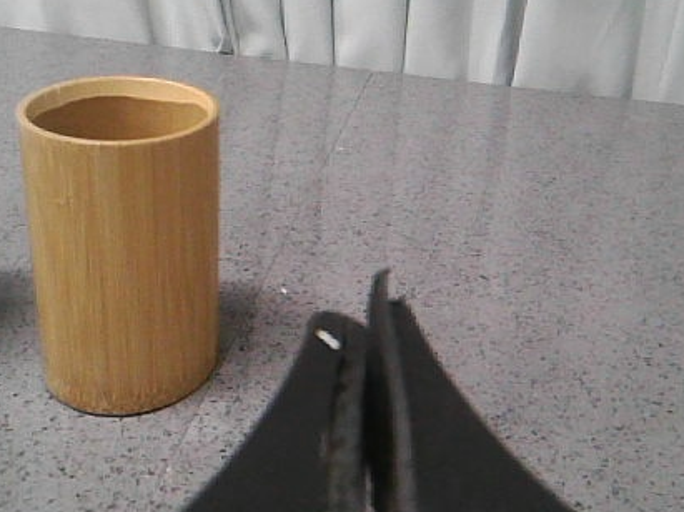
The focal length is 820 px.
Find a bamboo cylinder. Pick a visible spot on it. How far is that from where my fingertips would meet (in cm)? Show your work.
Where the fingertips would meet: pixel (368, 371), depth ~ 11.7 cm
Bamboo cylinder: pixel (117, 150), depth ~ 31.2 cm
Ahead = object depth - fingertip depth = 31.2 - 11.7 = 19.5 cm
Right of the fingertips ~ -9.1 cm
Down from the fingertips ~ -3.1 cm
Straight-line distance = sqrt(ahead**2 + right**2 + down**2) = sqrt(19.5**2 + (-9.1)**2 + (-3.1)**2) = 21.7 cm
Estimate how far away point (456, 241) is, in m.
0.519
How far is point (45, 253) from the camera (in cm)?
33.6
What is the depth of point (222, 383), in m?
0.384
